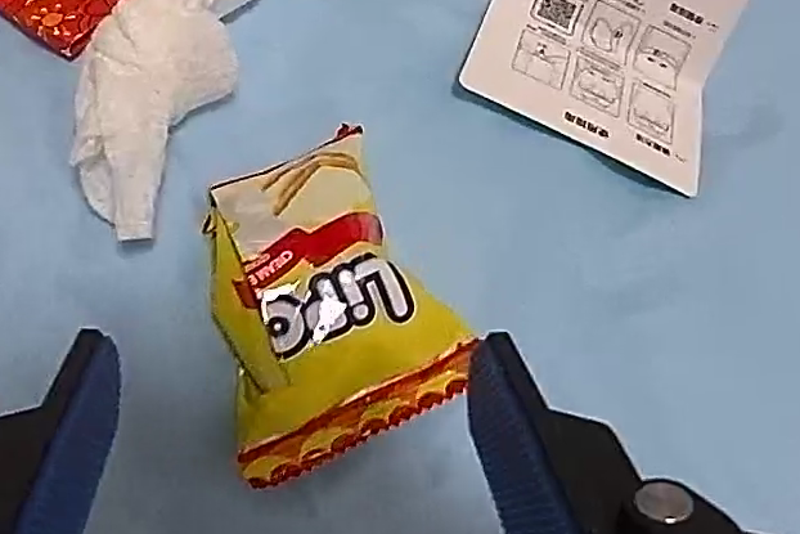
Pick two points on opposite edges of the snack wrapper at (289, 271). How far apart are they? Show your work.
Physical size: about 7.5 cm
Edges: (241, 175), (372, 436)
Apparent size = sqrt((372 - 241)^2 + (436 - 175)^2) = 292 px
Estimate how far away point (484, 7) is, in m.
0.28
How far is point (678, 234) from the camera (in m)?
0.23
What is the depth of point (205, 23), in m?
0.22
